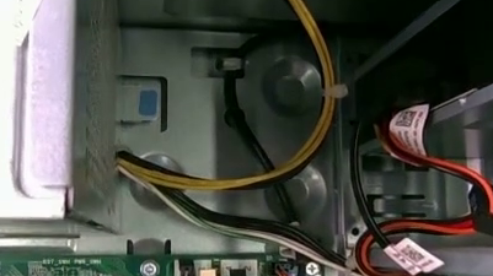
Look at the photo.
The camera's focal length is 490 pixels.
What width must the gripper clear to close on the white sticker near (406,126)? A rough figure will do.
Close to 12 millimeters.

Could you estimate how far the white sticker near (406,126) is from the camera? A rough figure will do.
I'd say 170 millimeters.

